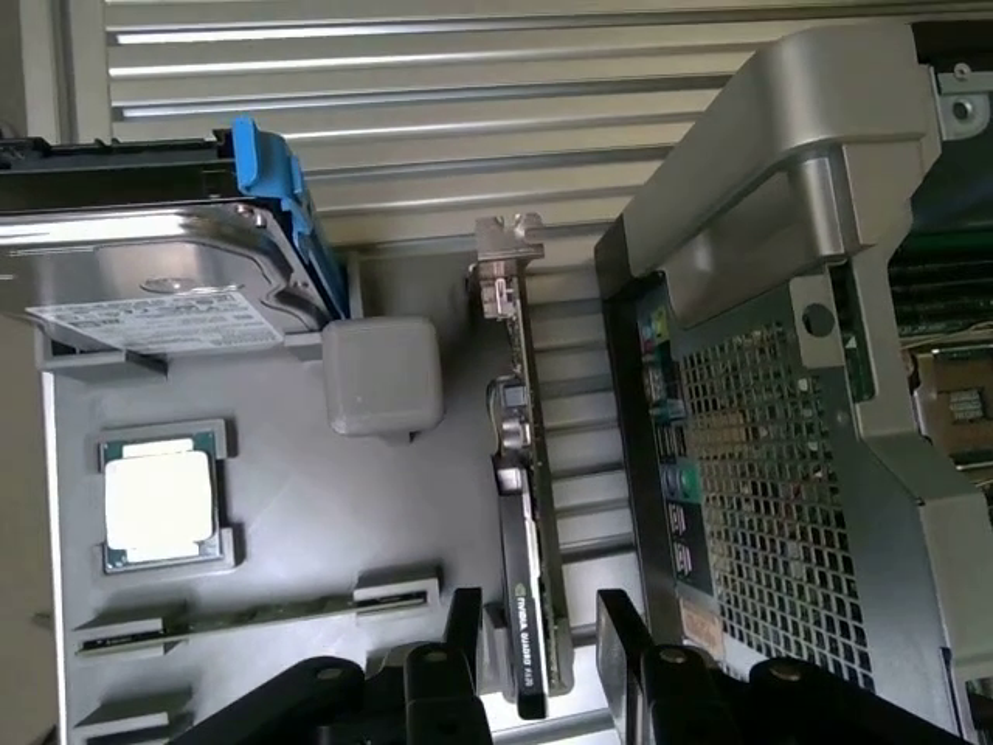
width (the grey square block) (millimeters): 28
